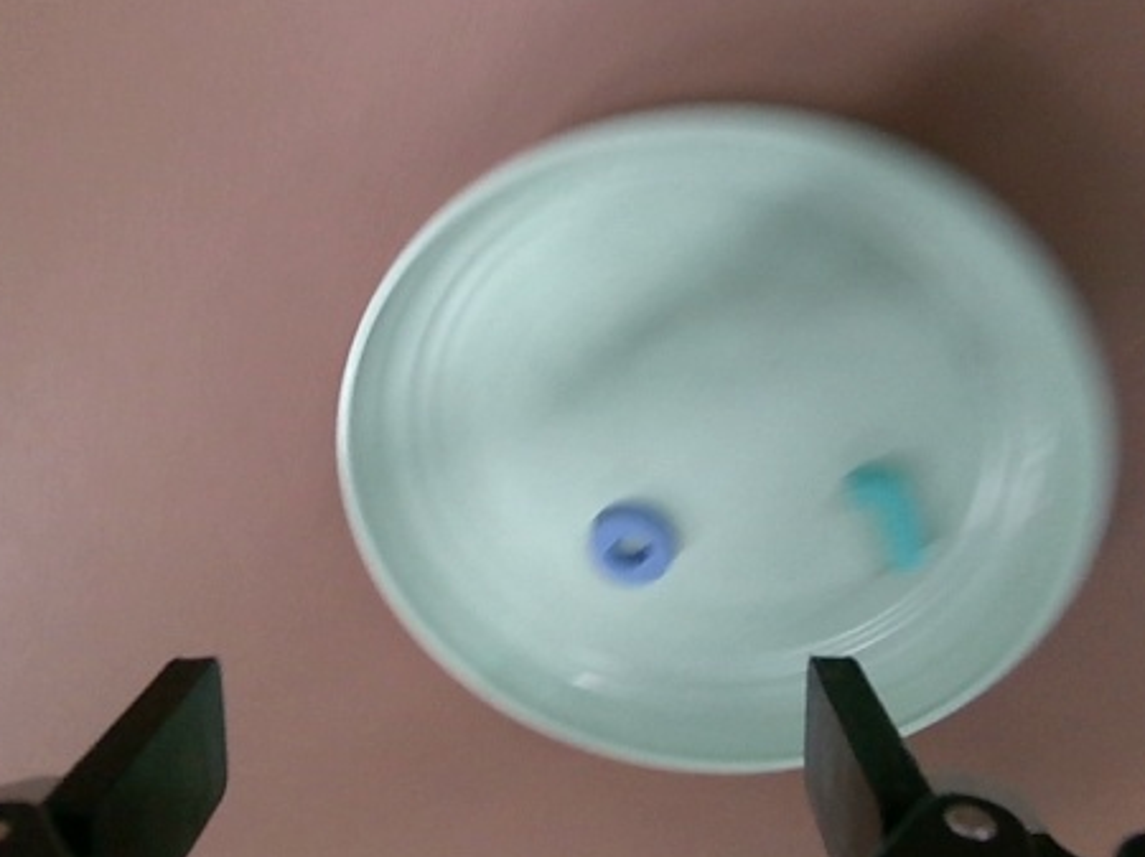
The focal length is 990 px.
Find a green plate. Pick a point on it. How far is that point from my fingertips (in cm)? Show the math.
Where the fingertips would meet: pixel (518, 678), depth: about 16.4 cm
Green plate: pixel (522, 298), depth: about 26.5 cm
Forward = object depth - fingertip depth = 26.5 - 16.4 = 10.1 cm
Right of the fingertips: about -0.5 cm
Down from the fingertips: about -6.4 cm
Total distance = sqrt(forward^2 + right^2 + down^2) = sqrt(10.1^2 + (-0.5)^2 + (-6.4)^2) = 12.0 cm
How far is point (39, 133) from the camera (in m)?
0.272
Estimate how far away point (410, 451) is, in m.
0.280
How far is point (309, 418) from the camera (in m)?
0.296
